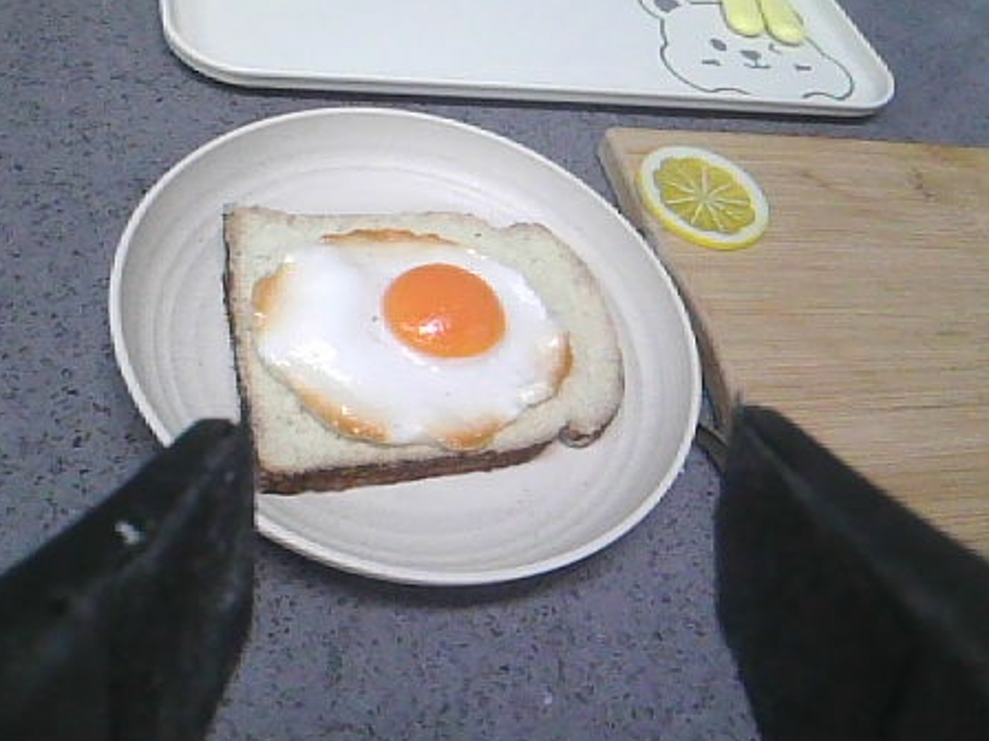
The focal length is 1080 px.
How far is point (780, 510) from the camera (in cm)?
9.6
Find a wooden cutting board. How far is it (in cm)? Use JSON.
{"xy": [930, 309], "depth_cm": 44.5}
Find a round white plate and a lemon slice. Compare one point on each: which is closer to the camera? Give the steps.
Round white plate: at (528, 519), depth ≈ 33.5 cm
Lemon slice: at (694, 190), depth ≈ 45.4 cm
Depths: 33.5 < 45.4
Closer: round white plate
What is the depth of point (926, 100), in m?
0.593
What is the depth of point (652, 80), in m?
0.529
